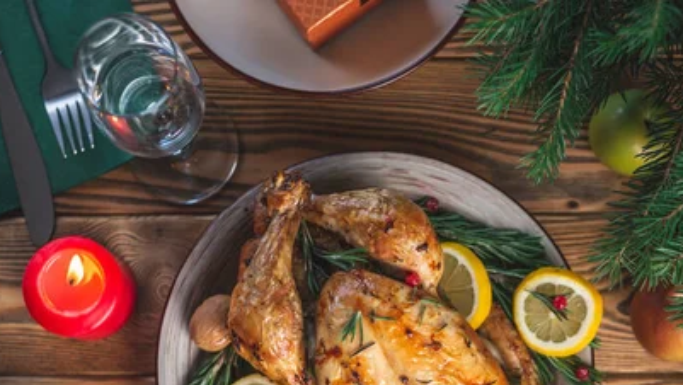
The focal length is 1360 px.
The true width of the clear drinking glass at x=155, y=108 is 6.9 cm.
